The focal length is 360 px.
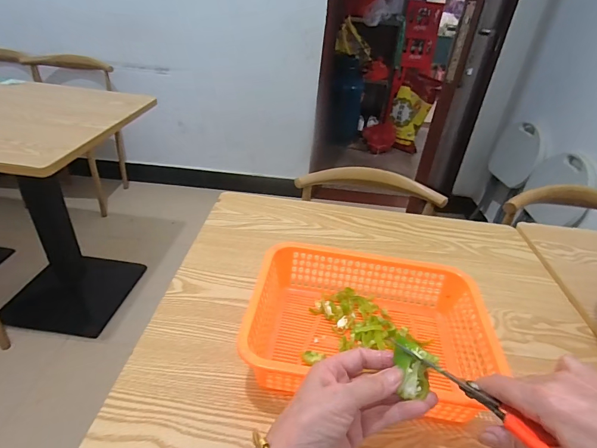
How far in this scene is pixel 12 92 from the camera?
1129 millimetres

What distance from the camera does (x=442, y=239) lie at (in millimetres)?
666

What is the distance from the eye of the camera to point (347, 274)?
50.2 cm

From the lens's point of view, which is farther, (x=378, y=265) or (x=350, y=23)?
(x=350, y=23)

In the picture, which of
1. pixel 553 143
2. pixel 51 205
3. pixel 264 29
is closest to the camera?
pixel 51 205

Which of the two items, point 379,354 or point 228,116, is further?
point 228,116

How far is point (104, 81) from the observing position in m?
1.72

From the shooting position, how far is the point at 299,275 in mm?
514

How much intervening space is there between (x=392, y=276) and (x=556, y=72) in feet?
4.94

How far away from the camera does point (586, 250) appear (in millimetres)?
646

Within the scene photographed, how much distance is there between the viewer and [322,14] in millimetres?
1657

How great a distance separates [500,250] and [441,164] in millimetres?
1526

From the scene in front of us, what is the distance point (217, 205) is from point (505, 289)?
1.715 feet

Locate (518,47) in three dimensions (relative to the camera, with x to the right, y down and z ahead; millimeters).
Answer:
(1017, -813, 1654)

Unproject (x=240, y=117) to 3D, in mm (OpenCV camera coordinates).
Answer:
(-335, -614, 2084)

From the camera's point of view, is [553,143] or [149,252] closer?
[553,143]

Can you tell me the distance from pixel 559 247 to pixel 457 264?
0.23 m

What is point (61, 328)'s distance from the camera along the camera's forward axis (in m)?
1.29

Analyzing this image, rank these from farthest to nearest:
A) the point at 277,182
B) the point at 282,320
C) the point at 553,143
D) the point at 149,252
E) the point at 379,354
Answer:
the point at 277,182, the point at 149,252, the point at 553,143, the point at 282,320, the point at 379,354

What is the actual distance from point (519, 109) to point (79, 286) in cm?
202.1

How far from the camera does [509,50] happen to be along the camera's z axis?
1688 millimetres

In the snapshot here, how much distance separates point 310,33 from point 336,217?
4.542 ft

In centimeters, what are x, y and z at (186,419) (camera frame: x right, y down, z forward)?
(-11.8, 20.6, 38.4)
